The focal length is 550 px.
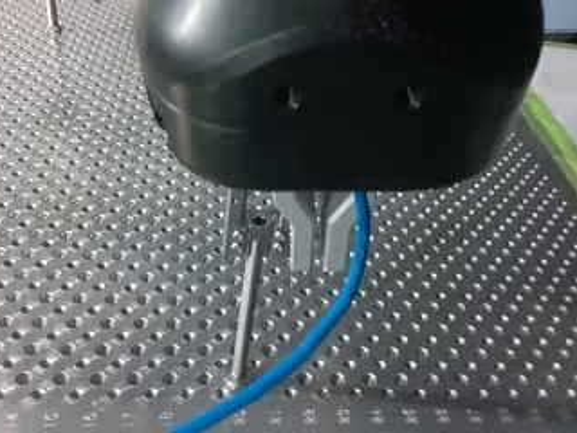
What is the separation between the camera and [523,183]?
53.7 cm

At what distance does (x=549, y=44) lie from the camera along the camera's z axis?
87.3 centimetres

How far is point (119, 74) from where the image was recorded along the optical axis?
0.59 m

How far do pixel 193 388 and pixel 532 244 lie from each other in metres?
0.31

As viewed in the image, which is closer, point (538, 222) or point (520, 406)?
point (520, 406)

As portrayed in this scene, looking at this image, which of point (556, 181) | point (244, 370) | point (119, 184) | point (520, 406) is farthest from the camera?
point (556, 181)

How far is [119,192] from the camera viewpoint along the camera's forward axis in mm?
438

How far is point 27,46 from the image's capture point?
0.61 m

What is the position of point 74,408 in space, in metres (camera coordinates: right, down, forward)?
(-0.115, 0.104, 0.291)

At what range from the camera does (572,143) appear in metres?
0.61

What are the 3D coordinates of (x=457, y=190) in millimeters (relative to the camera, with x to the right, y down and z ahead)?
(155, -24, 510)

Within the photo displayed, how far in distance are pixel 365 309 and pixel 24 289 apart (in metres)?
0.23

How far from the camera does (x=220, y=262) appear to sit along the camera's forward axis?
0.39 meters

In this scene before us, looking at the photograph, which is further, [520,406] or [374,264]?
[374,264]

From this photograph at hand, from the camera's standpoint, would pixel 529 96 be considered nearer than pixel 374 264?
No

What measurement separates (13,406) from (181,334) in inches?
3.89

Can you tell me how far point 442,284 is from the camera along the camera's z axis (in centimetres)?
40.9

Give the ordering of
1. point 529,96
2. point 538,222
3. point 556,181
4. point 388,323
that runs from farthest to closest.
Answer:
point 529,96, point 556,181, point 538,222, point 388,323

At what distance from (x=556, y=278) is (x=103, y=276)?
341 mm

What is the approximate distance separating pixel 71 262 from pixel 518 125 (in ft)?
1.64

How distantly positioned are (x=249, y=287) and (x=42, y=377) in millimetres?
136

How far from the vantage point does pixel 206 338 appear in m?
0.34

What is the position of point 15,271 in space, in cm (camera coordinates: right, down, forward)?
(-18.1, 3.6, 35.9)
